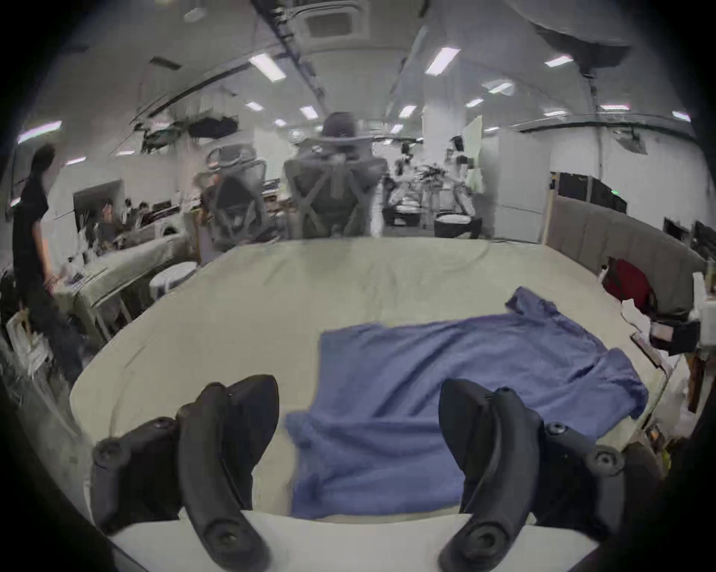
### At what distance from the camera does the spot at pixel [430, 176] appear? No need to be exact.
290 cm

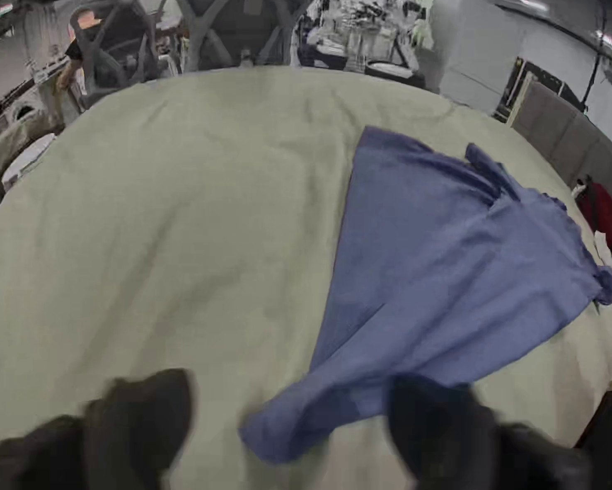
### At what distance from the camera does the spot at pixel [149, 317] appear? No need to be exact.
15 cm

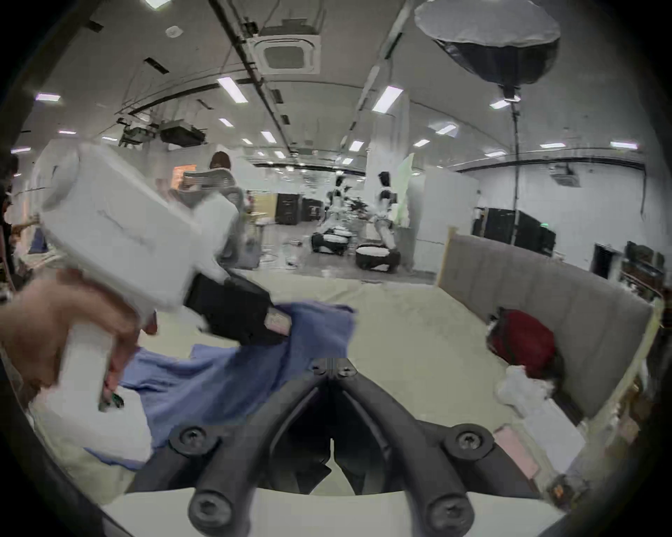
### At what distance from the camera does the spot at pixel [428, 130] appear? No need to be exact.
574 cm

